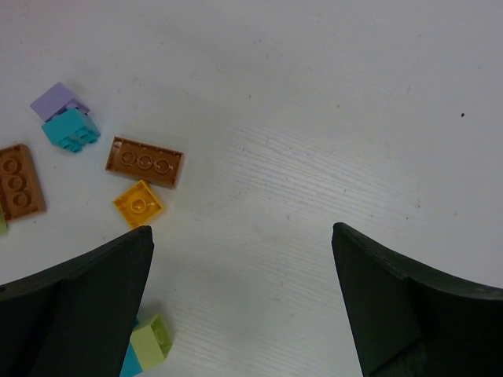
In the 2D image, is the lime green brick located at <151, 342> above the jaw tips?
No.
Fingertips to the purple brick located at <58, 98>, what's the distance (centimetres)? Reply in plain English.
21.6 cm away.
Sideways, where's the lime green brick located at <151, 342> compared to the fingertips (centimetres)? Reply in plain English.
About 7.6 cm to the left.
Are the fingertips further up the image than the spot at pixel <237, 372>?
Yes.
